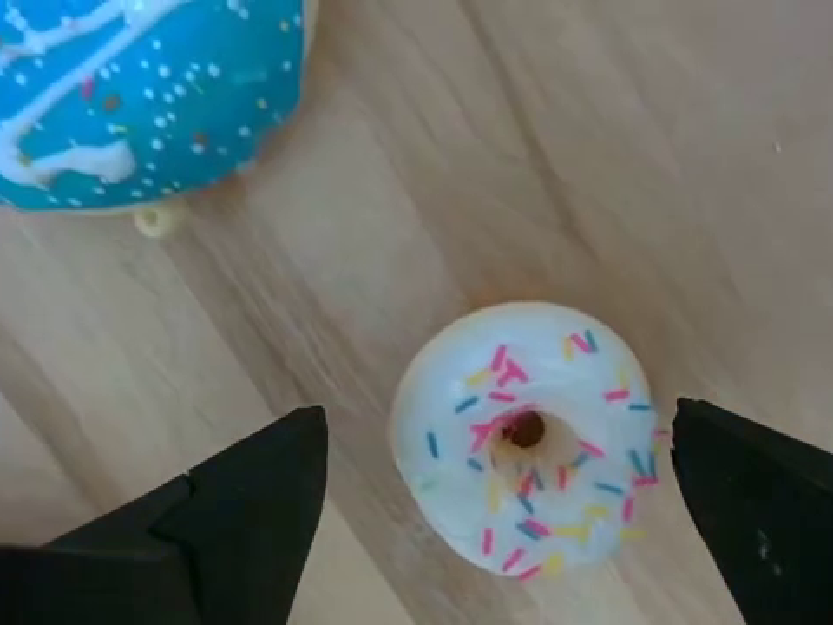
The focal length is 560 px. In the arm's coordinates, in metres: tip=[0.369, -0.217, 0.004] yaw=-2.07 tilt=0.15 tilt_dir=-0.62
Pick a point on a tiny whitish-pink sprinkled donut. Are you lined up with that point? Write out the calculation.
Tiny whitish-pink sprinkled donut: at (524, 441)
Spot straight below the gripper: (495, 416)
Offset right in the image: about 0.006 m
Offset up in the image: about -0.006 m
Image right, in the arm's axes = (cos(yaw), sin(yaw)) = (cos(-2.07), sin(-2.07)) = (-0.479, -0.878)
Image up, in the arm's axes = (-sin(yaw), cos(yaw)) = (0.878, -0.479)
Move = offset right * image right + offset up * image up = 0.006 * (-0.479, -0.878) + (-0.006) * (0.878, -0.479) = (-0.008, -0.002) m
Target = tip + move = (0.369, -0.217) + (-0.008, -0.002) = (0.361, -0.219) m
Length of the move = sqrt((-0.008)^2 + (-0.002)^2) = 0.008 m
Lined up (within 0.02 m)? 0.008 < 0.02, so yes
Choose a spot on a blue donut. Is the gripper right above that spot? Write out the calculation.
Blue donut: at (91, 87)
Spot straight below the gripper: (495, 416)
Offset right in the image: about -0.057 m
Offset up in the image: about 0.057 m
Image right, in the arm's axes = (cos(yaw), sin(yaw)) = (cos(-2.07), sin(-2.07)) = (-0.479, -0.878)
Image up, in the arm's axes = (-sin(yaw), cos(yaw)) = (0.878, -0.479)
Move = offset right * image right + offset up * image up = -0.057 * (-0.479, -0.878) + 0.057 * (0.878, -0.479) = (0.077, 0.023) m
Target = tip + move = (0.369, -0.217) + (0.077, 0.023) = (0.446, -0.194) m
Length of the move = sqrt(0.077^2 + 0.023^2) = 0.080 m
Lined up (within 0.02 m)? 0.080 >= 0.02, so no
